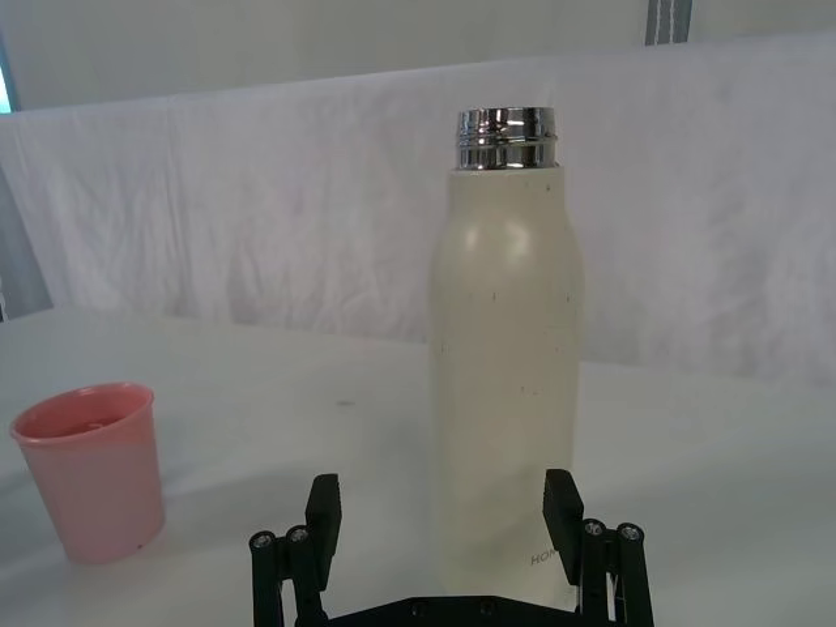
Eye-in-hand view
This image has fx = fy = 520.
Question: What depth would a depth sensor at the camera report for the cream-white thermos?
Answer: 8.2 inches

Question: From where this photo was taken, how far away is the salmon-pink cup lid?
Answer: 10.1 inches

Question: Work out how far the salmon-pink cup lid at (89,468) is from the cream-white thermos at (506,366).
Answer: 8.5 inches

